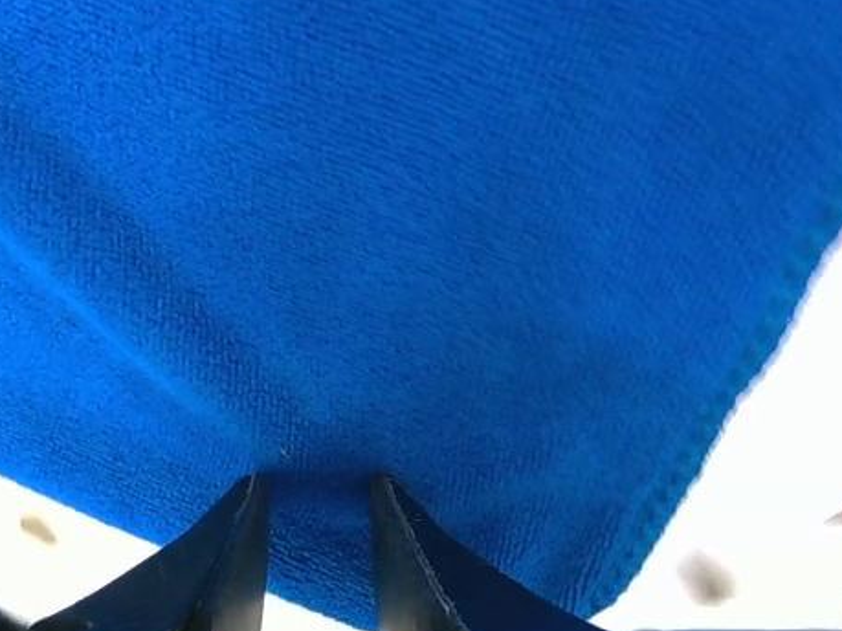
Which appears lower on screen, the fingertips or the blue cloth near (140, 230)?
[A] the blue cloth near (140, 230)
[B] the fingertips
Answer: B
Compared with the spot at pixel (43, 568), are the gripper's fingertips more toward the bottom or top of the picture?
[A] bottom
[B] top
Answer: B
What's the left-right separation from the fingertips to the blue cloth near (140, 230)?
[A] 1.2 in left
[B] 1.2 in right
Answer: A
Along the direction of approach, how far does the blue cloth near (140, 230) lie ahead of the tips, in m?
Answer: 0.022 m
